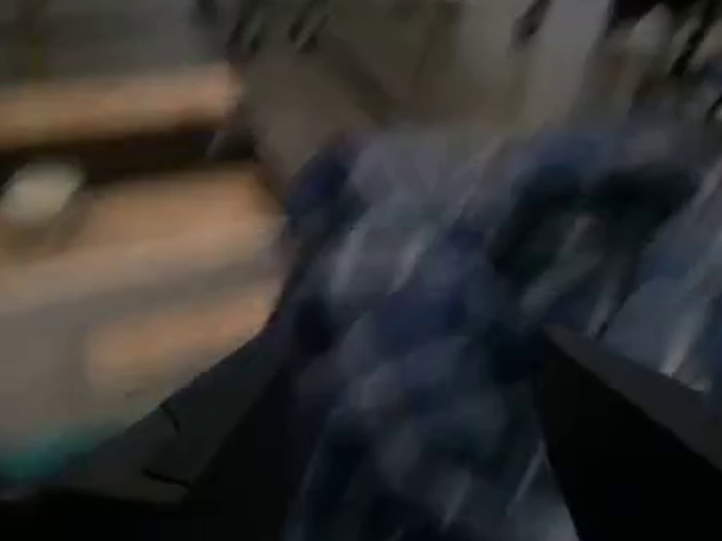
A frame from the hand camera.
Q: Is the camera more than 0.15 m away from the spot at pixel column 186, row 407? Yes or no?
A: no
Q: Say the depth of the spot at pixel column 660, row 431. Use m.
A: 0.070 m
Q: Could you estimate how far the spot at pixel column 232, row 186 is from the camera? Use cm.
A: 63.4 cm
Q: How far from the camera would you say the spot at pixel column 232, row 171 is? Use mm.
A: 649 mm
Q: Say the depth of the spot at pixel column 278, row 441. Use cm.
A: 8.8 cm
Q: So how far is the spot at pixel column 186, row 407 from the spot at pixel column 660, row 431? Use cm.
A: 5.2 cm
